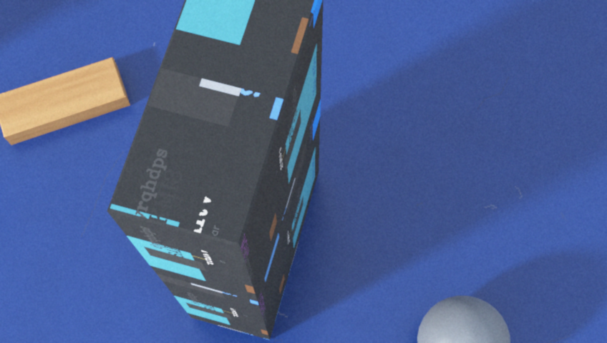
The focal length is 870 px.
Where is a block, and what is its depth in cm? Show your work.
Location: (61, 101)
Edge pixels: (52, 76), (68, 125)
Span in the image = √((68 − 52)² + (125 − 76)²) = 52 px
True span ≈ 2.5 cm
Depth = focal length × true span ÷ span in the image = 870 × 2.5 ÷ 52 = 41.8 cm
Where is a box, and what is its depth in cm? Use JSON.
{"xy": [227, 158], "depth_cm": 23.9}
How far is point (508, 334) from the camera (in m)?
0.370
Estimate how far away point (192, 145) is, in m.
0.240
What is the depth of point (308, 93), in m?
0.295
